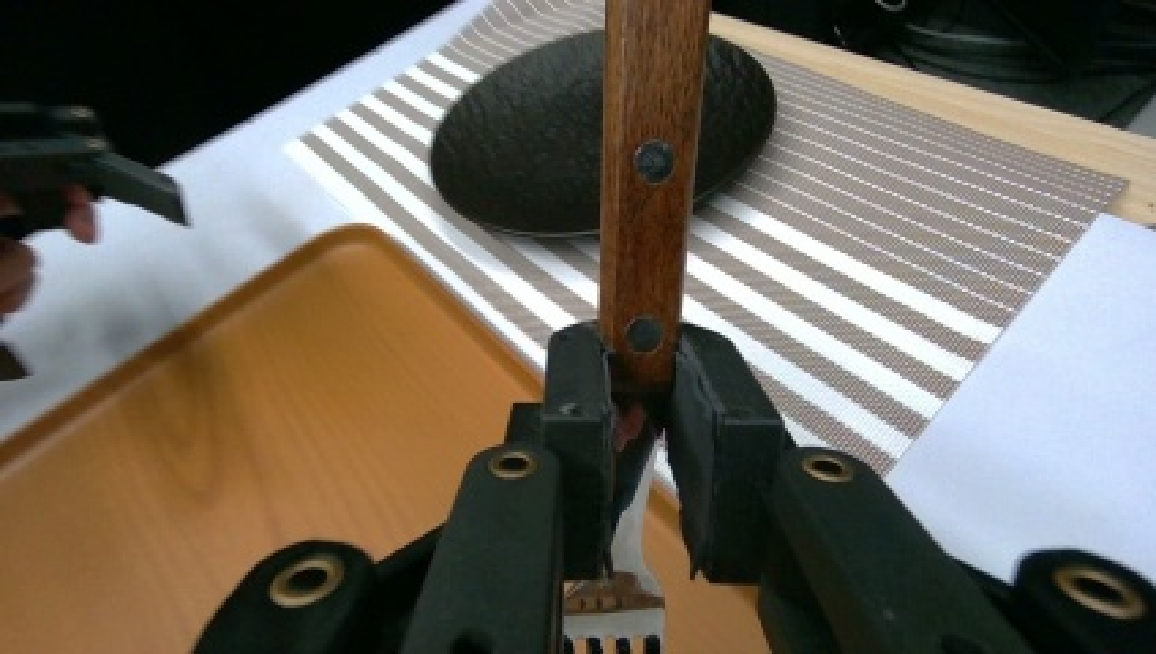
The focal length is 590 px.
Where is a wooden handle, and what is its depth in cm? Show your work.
Location: (661, 200)
Opposite edges: (599, 193), (689, 197)
Size in the image = √((689 − 599)² + (197 − 193)²) = 90 px
Actual size ≈ 1.3 cm
Distance from the camera = focal length × actual size / size in the image = 590 × 1.3 / 90 = 8.5 cm
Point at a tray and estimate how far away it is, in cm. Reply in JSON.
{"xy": [290, 429], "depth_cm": 28.2}
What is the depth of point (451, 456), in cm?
25.6
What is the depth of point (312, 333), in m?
0.317
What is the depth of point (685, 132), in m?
0.079
